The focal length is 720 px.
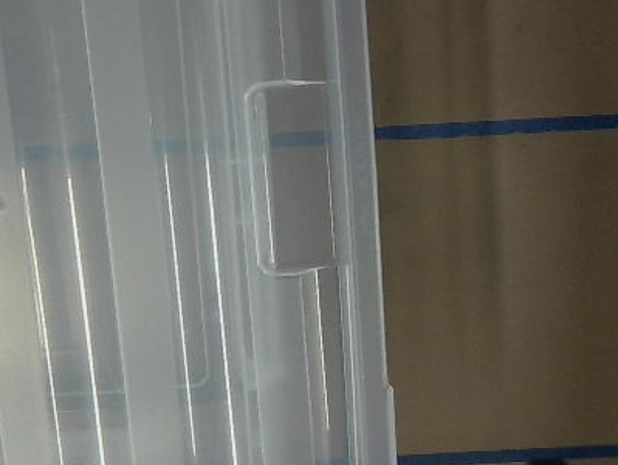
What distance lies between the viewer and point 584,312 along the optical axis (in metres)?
0.53

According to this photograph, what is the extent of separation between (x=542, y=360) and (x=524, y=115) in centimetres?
17.6

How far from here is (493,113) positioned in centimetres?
50.1

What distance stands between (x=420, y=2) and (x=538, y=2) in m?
0.08

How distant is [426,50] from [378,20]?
3.8 centimetres

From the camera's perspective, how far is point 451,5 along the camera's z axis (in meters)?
0.49

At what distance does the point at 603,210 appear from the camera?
0.52 m

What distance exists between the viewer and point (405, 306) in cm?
51.9

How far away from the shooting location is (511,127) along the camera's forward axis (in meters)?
0.50

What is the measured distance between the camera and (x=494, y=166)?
0.51 metres

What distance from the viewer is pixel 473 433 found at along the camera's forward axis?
21.19 inches

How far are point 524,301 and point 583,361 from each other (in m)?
0.06

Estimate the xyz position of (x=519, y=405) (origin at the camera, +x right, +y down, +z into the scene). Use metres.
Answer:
(0.153, 0.126, 0.537)

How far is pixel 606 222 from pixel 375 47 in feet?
0.67

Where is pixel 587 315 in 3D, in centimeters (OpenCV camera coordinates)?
(19.8, 5.9, 53.0)

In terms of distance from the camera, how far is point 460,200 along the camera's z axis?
509mm

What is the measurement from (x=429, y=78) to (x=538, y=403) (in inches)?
9.79

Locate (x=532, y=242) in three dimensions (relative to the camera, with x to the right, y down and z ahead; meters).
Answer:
(0.156, 0.007, 0.518)
